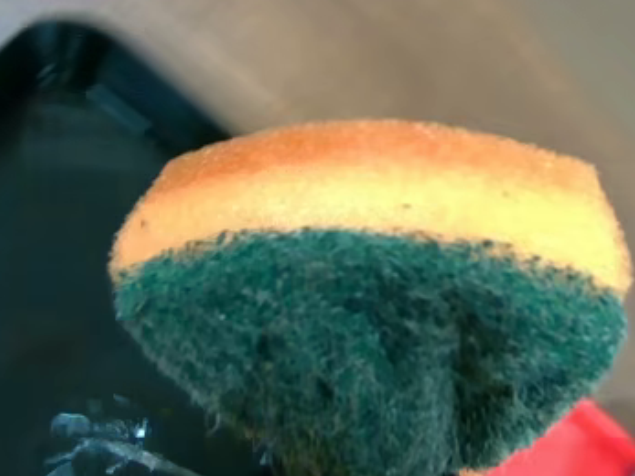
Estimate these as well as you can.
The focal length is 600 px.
Is point [81, 401] nearer the camera than point [502, 55] is? Answer yes or no.
Yes

Which lies at the greater depth: point [341, 94] or point [500, 81]? Reply in plain English.
That's point [500, 81].

If I'm looking through this camera, how far away is point [628, 15]? Answer in cm. Reply in plain English.
Point [628, 15] sits about 37.3 cm away.

I'd like to know the distance between point [515, 37] and point [81, 401]. Answer in cm. Reply in plain English.
Just about 35.6 cm.

Point [416, 447] vs point [515, 37]: is the first one farther from the camera? Answer yes or no.
No

